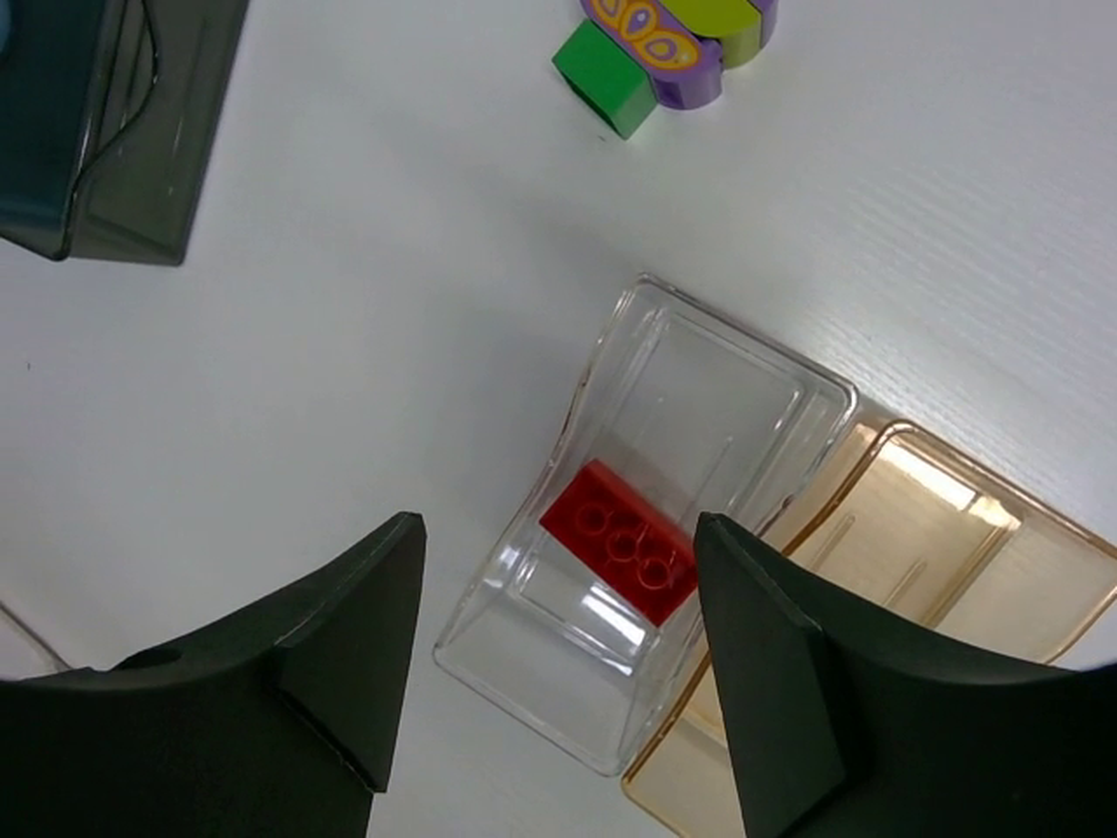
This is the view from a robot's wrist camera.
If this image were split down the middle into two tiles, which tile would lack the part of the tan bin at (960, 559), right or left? Left.
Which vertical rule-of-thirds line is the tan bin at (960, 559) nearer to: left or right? Right.
